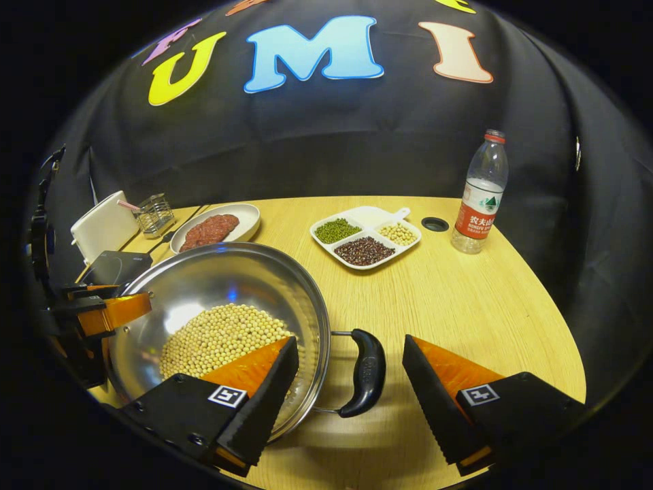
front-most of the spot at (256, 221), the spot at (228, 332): the spot at (228, 332)
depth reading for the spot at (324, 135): 484 millimeters
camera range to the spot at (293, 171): 554 millimeters
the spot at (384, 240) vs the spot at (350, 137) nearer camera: the spot at (384, 240)
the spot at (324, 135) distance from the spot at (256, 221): 296 millimeters
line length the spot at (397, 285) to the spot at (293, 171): 440 millimeters
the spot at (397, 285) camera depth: 273 millimeters
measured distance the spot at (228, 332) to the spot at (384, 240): 266 millimeters
